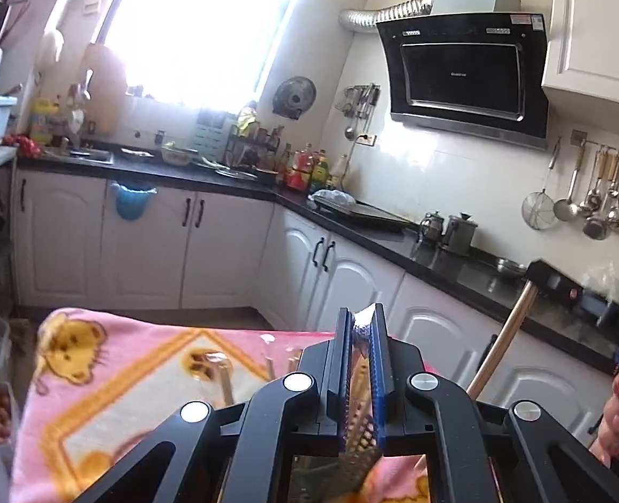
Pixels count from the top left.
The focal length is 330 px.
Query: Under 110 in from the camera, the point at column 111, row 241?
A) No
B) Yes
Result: B
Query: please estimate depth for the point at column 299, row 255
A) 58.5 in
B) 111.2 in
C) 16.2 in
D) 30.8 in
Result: A
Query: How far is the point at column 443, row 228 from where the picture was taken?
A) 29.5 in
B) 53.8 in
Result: B
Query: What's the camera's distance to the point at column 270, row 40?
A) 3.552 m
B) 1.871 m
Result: B
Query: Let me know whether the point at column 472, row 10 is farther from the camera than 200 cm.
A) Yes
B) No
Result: B
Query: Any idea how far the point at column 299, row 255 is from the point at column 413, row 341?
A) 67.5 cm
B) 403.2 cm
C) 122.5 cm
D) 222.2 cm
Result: A
